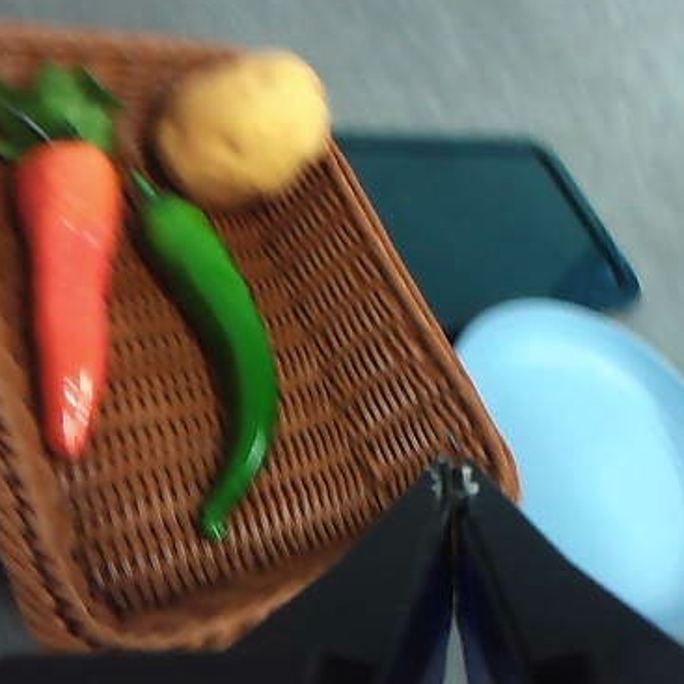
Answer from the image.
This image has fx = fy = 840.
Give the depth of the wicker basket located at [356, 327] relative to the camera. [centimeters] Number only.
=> 40.4
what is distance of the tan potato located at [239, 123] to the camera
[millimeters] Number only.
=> 390
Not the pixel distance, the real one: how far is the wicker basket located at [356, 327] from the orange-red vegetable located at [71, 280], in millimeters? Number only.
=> 125
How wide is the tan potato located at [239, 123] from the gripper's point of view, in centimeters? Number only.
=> 8.5
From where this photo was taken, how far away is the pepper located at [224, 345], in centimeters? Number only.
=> 36.6
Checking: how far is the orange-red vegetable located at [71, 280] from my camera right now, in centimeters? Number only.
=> 34.2
